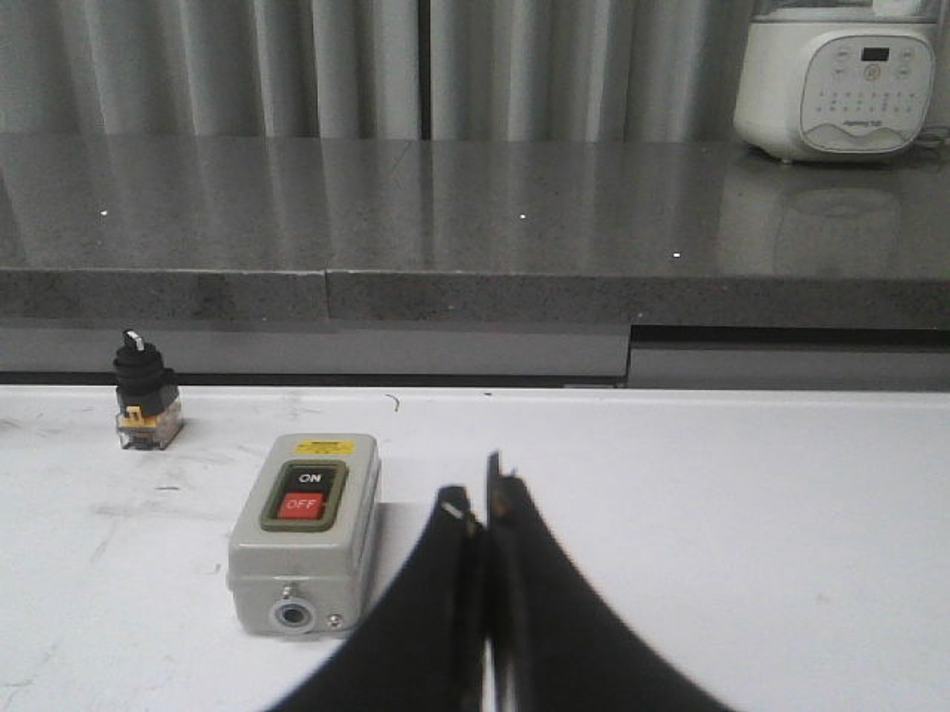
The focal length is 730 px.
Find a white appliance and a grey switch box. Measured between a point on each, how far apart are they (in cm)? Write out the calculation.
White appliance: pixel (839, 82), depth ≈ 81.9 cm
Grey switch box: pixel (305, 534), depth ≈ 32.3 cm
Gap across the image ≈ 60.8 cm
Depth gap = 81.9 - 32.3 = 49.6 cm
Total distance = √(gap across the image² + depth gap²) = √(60.8² + 49.6²) = 78.5 cm
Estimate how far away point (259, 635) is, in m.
0.34
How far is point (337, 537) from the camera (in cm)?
32.1
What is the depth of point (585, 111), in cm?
109.0
